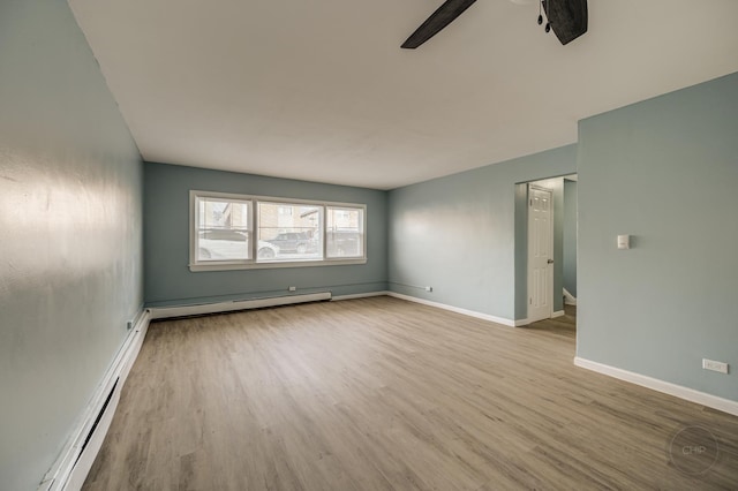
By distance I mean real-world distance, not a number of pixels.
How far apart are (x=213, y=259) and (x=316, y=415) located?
399 cm

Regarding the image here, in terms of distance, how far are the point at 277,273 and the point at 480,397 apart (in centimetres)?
439

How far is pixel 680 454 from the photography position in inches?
69.6

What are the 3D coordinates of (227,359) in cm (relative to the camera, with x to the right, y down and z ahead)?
(-156, 125, 318)

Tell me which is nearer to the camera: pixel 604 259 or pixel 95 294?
pixel 95 294

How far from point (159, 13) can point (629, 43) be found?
285cm

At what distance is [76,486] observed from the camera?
1.43m

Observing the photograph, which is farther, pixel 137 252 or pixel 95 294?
pixel 137 252

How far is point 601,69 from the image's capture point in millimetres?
2150

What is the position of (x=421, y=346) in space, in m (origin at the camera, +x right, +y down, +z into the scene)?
(0.65, 1.25, 3.59)

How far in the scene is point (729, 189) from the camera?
2.25 metres

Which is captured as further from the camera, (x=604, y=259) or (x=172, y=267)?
(x=172, y=267)

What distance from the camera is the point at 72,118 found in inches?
64.3

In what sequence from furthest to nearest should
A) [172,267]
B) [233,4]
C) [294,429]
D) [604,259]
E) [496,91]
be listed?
[172,267] → [604,259] → [496,91] → [294,429] → [233,4]

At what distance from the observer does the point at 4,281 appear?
1.01 meters

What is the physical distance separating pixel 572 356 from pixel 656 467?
1.78m

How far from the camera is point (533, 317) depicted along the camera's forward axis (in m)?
4.67

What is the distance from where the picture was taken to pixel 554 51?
192 cm

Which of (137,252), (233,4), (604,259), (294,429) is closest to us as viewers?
(233,4)

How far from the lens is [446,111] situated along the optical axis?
9.24 ft

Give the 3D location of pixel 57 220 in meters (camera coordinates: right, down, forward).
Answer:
(-1.55, -0.12, 1.43)

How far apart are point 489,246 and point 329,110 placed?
11.1 ft

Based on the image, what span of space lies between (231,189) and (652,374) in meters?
6.15
